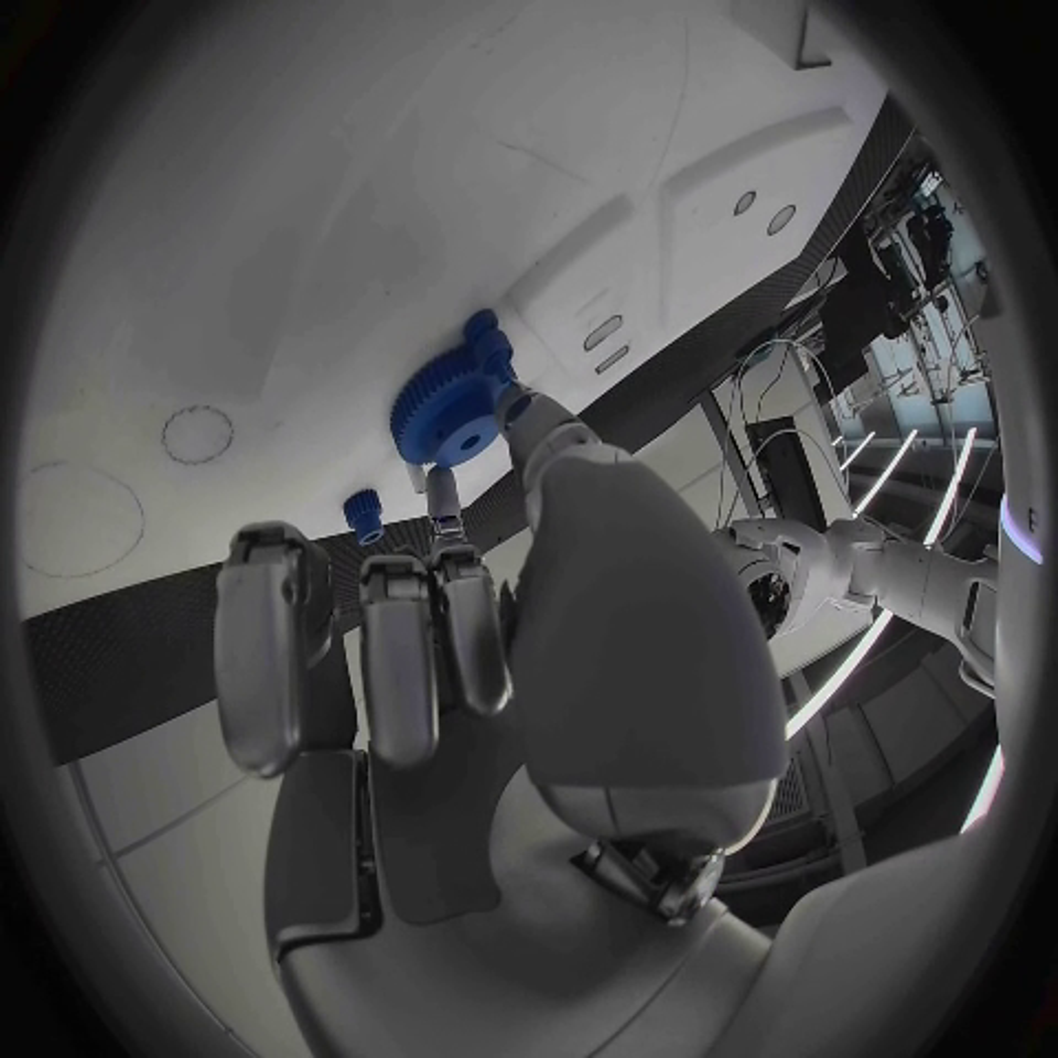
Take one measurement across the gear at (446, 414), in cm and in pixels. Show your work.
Actual span ~ 6.4 cm
Edges: (403, 458), (512, 349)
Apparent span = sqrt((512 - 403)**2 + (458 - 349)**2) = 154 px
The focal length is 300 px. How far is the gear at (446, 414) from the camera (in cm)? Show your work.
Depth = focal length * actual span / apparent span = 300 * 6.4 / 154 = 12.5 cm
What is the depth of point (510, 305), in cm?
10.5
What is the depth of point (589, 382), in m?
0.200
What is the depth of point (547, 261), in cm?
9.1
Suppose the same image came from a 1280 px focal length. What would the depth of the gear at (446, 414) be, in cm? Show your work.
Depth = focal length * actual span / apparent span = 1280 * 6.4 / 154 = 53.2 cm
